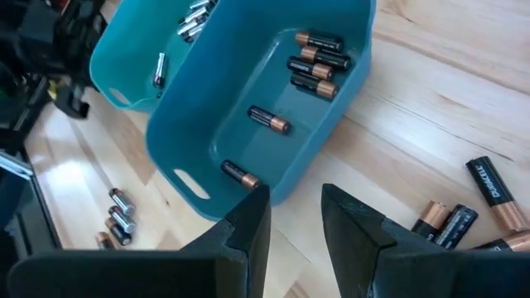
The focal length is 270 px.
<question>How far do the arm's fingertips sit from the dark Duracell battery located at (510, 218) in inches? Round it. Don't use digits.</question>
<answer>Six inches</answer>
<question>Relative to the hand, does the copper-topped battery located at (263, 117) fall on the left or right?</question>
<answer>Left</answer>
<question>Question for the scene: gripper goes 4 inches ahead in its facing direction — is the copper-topped battery located at (263, 117) still beyond it? (Y/N)</question>
<answer>Y</answer>
